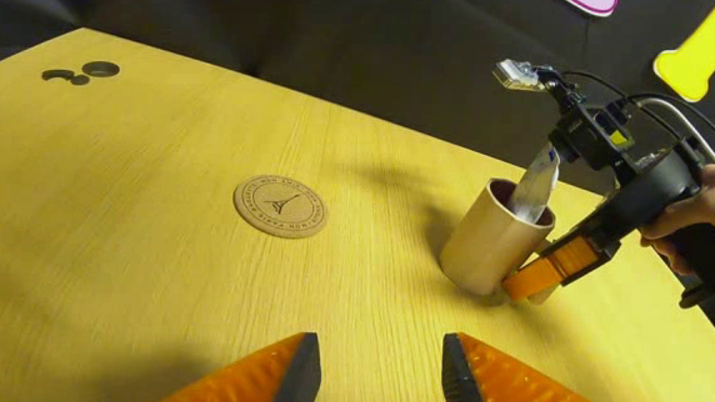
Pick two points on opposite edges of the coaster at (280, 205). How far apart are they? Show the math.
Actual size ≈ 9.3 cm
Edge pixels: (235, 191), (326, 221)
Apparent size = sqrt((326 - 235)^2 + (221 - 191)^2) = 96 px
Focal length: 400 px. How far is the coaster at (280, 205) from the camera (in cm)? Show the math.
Distance = focal length * actual size / apparent size = 400 * 9.3 / 96 = 38.8 cm
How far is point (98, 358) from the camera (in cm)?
15.2
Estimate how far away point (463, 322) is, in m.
0.32
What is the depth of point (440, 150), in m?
0.66
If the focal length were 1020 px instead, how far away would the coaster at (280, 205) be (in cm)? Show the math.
Distance = focal length * actual size / apparent size = 1020 * 9.3 / 96 = 98.8 cm
